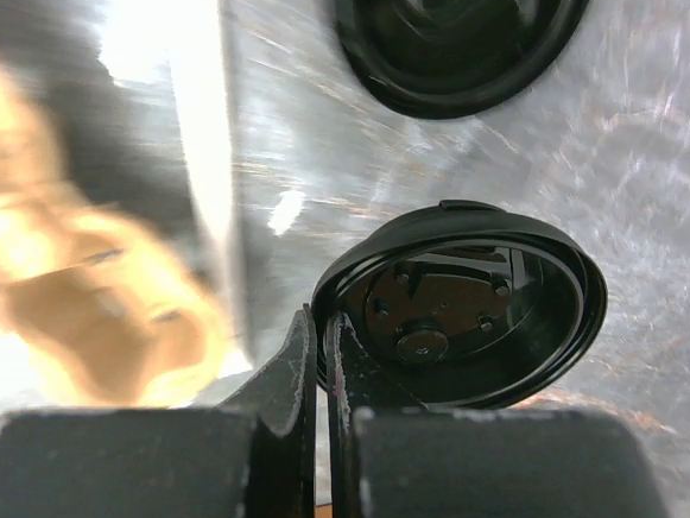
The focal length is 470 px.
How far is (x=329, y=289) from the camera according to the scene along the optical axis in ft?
0.424

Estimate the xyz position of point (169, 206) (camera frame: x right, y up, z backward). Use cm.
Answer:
(-8.9, 2.7, -23.2)

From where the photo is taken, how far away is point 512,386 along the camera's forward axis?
6.53 inches

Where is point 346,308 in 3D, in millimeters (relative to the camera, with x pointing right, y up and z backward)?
(0, -15, -141)

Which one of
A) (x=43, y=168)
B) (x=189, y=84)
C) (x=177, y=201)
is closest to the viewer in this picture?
(x=43, y=168)

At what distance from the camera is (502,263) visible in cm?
14.0

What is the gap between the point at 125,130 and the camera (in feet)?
0.702

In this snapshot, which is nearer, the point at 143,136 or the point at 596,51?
the point at 596,51

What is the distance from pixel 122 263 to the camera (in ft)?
0.797

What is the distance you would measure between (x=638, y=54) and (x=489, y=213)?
0.438 feet

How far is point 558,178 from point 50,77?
239 mm

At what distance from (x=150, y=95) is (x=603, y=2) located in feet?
0.639

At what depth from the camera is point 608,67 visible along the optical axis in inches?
7.79

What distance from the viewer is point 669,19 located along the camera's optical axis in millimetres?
189

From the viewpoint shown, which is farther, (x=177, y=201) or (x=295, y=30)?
(x=177, y=201)

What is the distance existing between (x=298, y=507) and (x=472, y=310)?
4.19 inches

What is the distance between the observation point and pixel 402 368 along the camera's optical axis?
0.547 feet

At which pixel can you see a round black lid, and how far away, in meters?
(466, 309), 0.155 meters
